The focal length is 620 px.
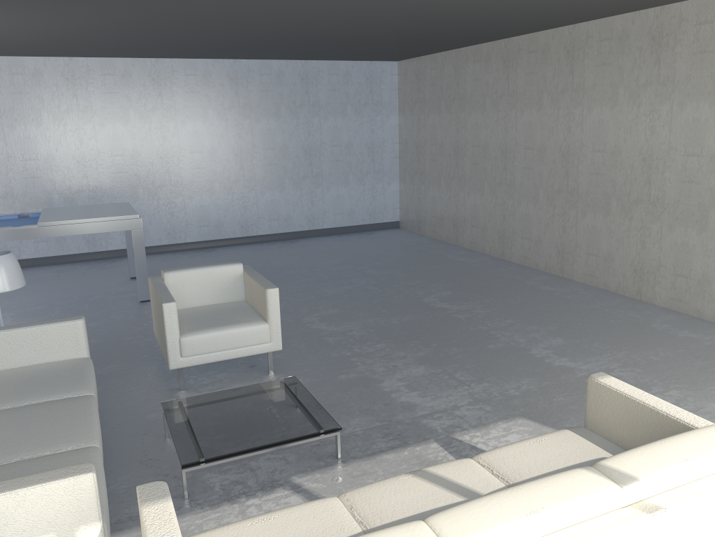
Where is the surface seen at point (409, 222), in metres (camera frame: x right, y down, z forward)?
(0.79, -0.70, 9.44)

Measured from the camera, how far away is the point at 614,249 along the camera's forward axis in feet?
19.1

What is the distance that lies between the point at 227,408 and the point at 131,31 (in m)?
3.95

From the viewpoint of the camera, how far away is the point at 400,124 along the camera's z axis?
30.6 ft

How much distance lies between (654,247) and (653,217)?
0.84 feet

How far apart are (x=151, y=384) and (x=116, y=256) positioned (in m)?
4.47

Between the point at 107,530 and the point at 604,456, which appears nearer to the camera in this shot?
the point at 107,530

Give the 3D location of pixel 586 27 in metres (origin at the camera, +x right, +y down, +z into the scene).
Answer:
(2.15, -2.26, 5.82)

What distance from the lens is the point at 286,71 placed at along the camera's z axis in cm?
854

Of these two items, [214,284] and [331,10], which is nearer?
[214,284]

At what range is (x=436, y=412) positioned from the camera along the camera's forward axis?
3.58 metres

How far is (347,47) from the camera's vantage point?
7.26m

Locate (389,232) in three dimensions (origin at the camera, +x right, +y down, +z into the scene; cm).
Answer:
(48, -55, 940)

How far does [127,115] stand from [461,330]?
208 inches

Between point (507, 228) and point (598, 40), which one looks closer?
point (598, 40)

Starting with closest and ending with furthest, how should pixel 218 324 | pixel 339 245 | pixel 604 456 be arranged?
1. pixel 604 456
2. pixel 218 324
3. pixel 339 245

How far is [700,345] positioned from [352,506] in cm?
347

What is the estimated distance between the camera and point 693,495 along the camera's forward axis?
1.76 meters

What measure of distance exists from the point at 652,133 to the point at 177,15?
159 inches

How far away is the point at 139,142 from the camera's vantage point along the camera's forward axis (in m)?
7.95

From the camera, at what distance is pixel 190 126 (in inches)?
321

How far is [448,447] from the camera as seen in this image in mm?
3197

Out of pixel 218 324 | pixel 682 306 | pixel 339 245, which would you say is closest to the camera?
pixel 218 324
